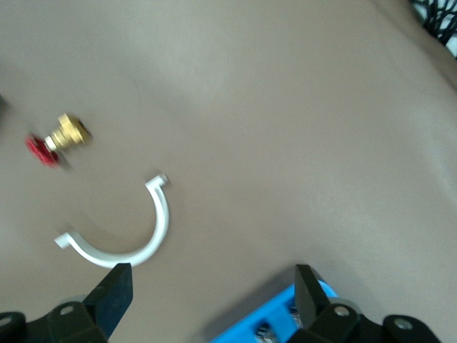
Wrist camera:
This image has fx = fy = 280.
the red handle @ x=43, y=151 lateral displacement from the gripper axis - Left: 0.26 meters.
forward distance from the jaw tips along the gripper's pointing direction to the red handle @ x=43, y=151 - 0.23 meters.
Image vertical correction to aim the fingers at the red handle @ x=43, y=151 - Up.
